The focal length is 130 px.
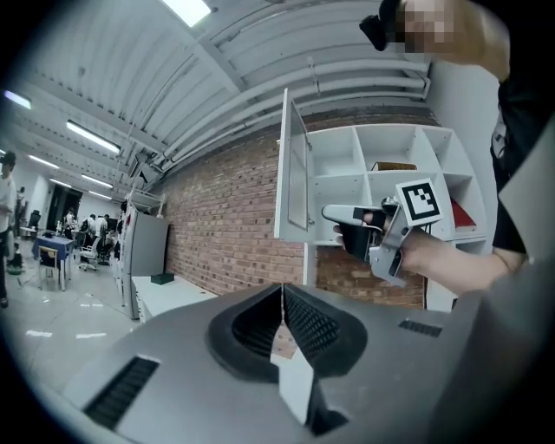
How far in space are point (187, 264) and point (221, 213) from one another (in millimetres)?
806

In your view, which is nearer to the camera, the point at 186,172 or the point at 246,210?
the point at 246,210

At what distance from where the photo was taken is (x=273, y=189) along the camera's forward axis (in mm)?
1090

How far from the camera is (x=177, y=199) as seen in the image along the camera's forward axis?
1805mm

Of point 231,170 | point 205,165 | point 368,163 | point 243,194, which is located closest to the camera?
point 368,163

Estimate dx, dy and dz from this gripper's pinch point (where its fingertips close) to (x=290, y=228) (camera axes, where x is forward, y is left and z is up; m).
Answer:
(0.276, -0.025, 0.031)

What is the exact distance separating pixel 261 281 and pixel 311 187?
0.771 metres

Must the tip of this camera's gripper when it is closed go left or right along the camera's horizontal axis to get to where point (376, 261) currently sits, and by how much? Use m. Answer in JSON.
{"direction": "right", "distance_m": 0.140}

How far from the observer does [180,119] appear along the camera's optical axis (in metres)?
1.388

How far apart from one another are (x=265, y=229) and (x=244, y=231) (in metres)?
0.206

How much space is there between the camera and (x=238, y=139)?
1.474m

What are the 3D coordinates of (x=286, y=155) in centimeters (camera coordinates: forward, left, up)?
(38.8, -2.2, 20.6)

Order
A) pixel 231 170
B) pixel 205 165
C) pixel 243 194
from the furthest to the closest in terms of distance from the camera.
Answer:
pixel 205 165
pixel 231 170
pixel 243 194

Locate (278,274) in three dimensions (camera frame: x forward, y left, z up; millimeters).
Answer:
(918, 7, -393)

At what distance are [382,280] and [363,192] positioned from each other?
0.560 m

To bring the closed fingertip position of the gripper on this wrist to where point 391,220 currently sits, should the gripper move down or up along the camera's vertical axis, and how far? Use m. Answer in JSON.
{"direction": "up", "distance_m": 0.054}

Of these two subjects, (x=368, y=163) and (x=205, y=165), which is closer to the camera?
(x=368, y=163)

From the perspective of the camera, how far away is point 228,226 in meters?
1.202

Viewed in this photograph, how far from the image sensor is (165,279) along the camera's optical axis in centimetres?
105.3

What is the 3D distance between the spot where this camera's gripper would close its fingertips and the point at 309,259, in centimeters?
52.2

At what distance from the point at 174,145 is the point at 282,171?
6.893 ft

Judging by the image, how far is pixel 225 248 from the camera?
116.5 cm

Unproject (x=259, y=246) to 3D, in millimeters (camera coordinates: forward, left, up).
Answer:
(1026, 159, -207)

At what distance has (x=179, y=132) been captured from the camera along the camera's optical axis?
63.86 inches

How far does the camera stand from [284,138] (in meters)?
0.384

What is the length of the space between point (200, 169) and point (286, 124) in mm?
1785

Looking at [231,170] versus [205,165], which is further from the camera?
[205,165]
